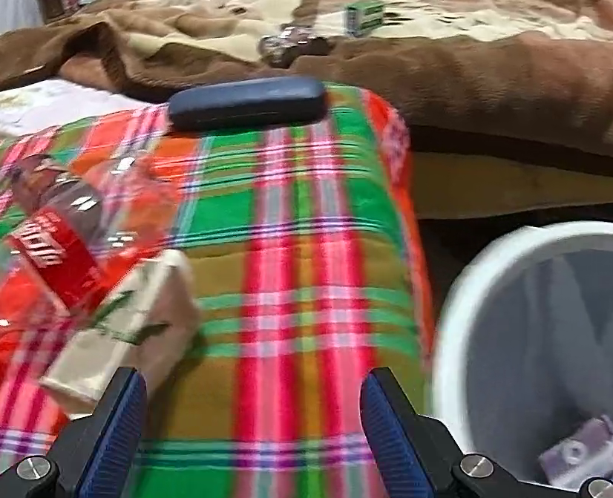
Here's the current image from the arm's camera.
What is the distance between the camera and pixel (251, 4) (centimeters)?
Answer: Around 97.9 centimeters
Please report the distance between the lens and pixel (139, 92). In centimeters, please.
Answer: Around 63.1 centimeters
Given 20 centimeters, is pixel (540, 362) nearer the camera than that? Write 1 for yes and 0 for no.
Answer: 0
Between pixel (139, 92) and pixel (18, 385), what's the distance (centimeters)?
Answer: Around 53.8 centimeters
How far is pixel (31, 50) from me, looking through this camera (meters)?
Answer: Around 0.798 meters
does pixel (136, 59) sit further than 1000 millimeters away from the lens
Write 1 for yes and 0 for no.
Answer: 0
